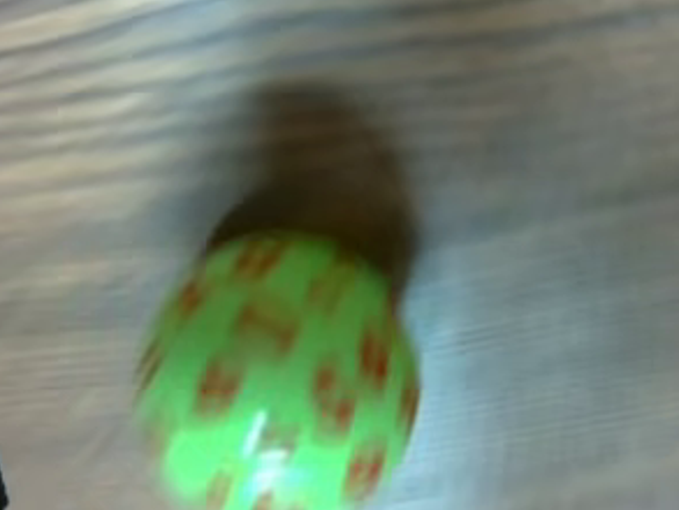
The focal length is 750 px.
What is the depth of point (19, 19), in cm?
18.0
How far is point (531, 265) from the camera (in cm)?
19.9
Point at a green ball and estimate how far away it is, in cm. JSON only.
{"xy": [279, 388], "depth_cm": 14.7}
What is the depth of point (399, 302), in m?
0.207
